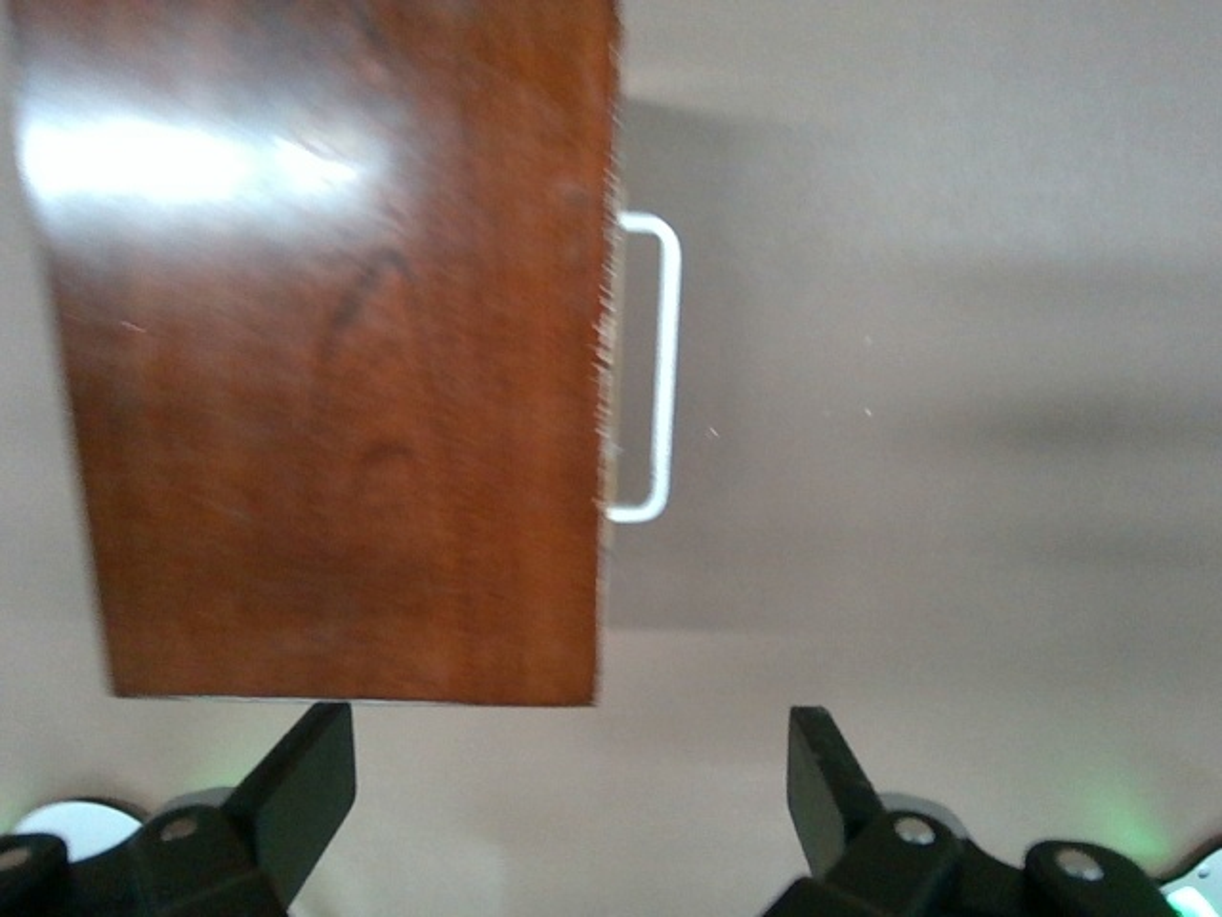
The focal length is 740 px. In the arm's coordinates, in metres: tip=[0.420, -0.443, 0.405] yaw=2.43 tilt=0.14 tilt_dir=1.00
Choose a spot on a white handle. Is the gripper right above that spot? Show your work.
White handle: at (646, 224)
Going straight down, the gripper lands at: (587, 503)
Gap right in the image ≈ 0.042 m
Gap up in the image ≈ 0.149 m
Image right, in the arm's axes = (cos(yaw), sin(yaw)) = (cos(2.43), sin(2.43)) = (-0.757, 0.653)
Image up, in the arm's axes = (-sin(yaw), cos(yaw)) = (-0.653, -0.757)
Move = gap right × image right + gap up × image up = 0.042 × (-0.757, 0.653) + 0.149 × (-0.653, -0.757) = (-0.129, -0.085) m
Goal = tip + move = (0.420, -0.443) + (-0.129, -0.085) = (0.291, -0.528) m
Distance to move = √((-0.129)² + (-0.085)²) = 0.154 m
Lined up (within 0.02 m)? 0.154 ≥ 0.02, so no
